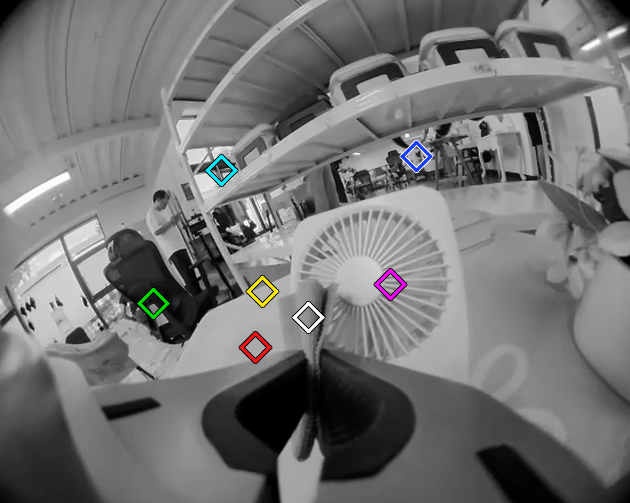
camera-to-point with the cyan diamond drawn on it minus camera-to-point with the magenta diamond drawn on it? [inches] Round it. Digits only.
175
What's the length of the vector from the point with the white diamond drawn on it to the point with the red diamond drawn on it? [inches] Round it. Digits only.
6
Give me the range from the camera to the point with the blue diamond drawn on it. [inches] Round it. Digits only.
163
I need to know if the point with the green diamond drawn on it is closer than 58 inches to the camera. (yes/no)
Yes
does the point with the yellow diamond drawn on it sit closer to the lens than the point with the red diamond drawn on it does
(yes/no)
No
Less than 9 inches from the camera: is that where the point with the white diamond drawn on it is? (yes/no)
Yes
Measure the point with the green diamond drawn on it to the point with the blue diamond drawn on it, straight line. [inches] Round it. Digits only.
233
